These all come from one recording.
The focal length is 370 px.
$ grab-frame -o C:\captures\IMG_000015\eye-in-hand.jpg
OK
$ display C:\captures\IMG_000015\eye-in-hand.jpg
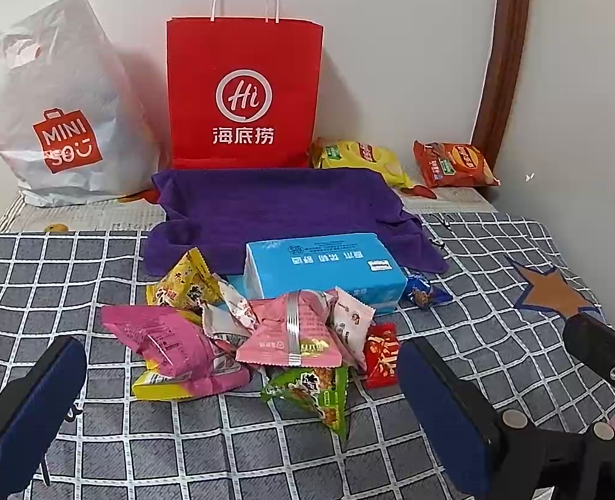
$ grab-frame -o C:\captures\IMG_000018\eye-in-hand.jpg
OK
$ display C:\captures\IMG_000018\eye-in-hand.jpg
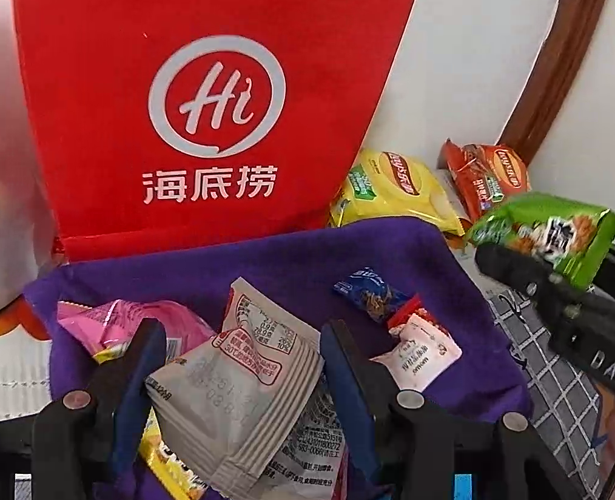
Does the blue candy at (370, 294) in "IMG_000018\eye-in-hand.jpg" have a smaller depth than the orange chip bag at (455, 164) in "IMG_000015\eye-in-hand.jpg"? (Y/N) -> Y
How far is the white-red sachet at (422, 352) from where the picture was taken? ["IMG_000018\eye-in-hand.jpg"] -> 27.0 cm
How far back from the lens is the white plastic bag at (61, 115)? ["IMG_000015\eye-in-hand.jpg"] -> 40.5 cm
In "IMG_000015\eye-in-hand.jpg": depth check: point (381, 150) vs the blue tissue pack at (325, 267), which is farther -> Point (381, 150)
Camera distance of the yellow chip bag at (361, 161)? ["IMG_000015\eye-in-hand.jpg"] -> 65.7 cm
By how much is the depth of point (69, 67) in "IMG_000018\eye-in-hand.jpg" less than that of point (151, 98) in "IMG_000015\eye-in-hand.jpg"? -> 42.4 cm
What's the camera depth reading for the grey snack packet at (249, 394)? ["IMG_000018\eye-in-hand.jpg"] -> 10.5 cm
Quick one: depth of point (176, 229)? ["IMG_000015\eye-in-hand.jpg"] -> 43.6 cm
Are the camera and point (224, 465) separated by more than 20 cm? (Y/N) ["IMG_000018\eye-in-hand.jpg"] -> N
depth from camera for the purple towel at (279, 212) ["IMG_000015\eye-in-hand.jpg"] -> 54.2 cm
